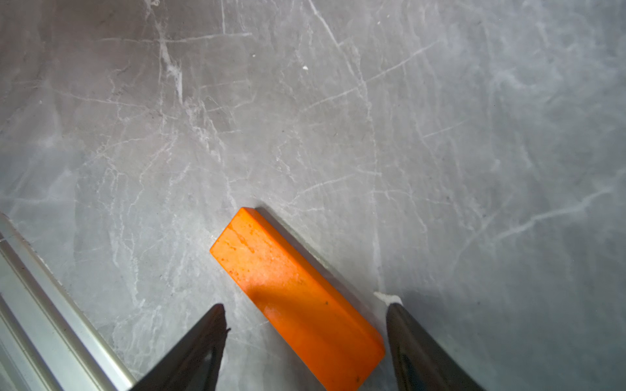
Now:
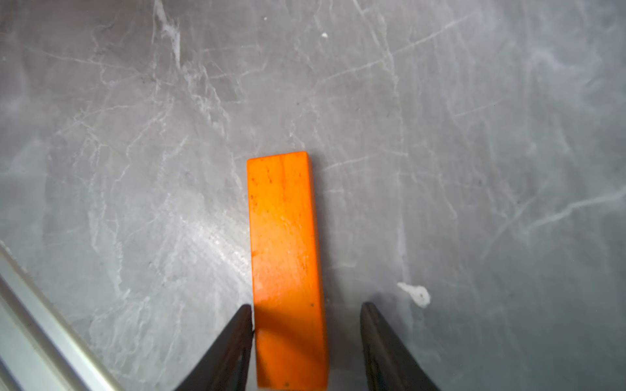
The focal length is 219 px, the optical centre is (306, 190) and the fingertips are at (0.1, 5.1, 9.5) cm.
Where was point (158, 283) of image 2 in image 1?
[168, 294]
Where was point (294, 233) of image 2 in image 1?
[277, 249]
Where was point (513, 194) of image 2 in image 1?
[479, 208]
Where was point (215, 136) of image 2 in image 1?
[213, 163]
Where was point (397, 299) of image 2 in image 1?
[374, 307]
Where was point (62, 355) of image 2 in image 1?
[92, 356]
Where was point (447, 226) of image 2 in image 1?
[418, 240]
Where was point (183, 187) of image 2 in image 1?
[187, 208]
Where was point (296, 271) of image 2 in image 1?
[280, 282]
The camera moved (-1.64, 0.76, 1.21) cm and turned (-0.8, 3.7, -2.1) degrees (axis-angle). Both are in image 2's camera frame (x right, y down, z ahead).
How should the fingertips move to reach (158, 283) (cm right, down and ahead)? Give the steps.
In image 1: (168, 294)
Lens distortion: small
Corrected for the turn = (168, 294) rotated by (0.8, -3.7, 2.1) degrees = (144, 289)
Shift in x = 144 - 158 = -14 px
Pixels from centre = 144 - 306 = -162 px
Depth = (focal length × move right - pixels from centre × move ahead) / shift = (219 × (-1.64) - (-162) × 1.21) / (-14) = (-359.16 - (-196.02)) / (-14) = -163.14 / (-14) = 11.7 cm
Right of the camera ≈ -7.9 cm
Down from the camera ≈ 4.6 cm
From the fingertips = (right, down, depth) - fingertips = (-7.9, 4.6, 11.7) - (0.1, 5.1, 9.5) = (-8.0, -0.5, 2.2) cm
Between the fingers? no
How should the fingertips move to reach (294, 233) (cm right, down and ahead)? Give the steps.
In image 1: (277, 249)
Lens distortion: small
Corrected for the turn = (277, 249) rotated by (0.8, -3.7, 2.1) degrees = (260, 245)
Shift in x = 260 - 294 = -34 px
Pixels from centre = 260 - 306 = -46 px
Depth = (focal length × move right - pixels from centre × move ahead) / shift = (219 × (-1.64) - (-46) × 1.21) / (-34) = (-359.16 - (-55.66)) / (-34) = -303.5 / (-34) = 8.9 cm
Right of the camera = (x - centre x) × depth / focal length = (294 - 306) × 8.9 / 219 = -0.5 cm
Down from the camera = (y - centre y) × depth / focal length = (233 - 190) × 8.9 / 219 = 1.7 cm
From the fingertips = (right, down, depth) - fingertips = (-0.5, 1.7, 8.9) - (0.1, 5.1, 9.5) = (-0.6, -3.4, -0.6) cm
Between the fingers? no
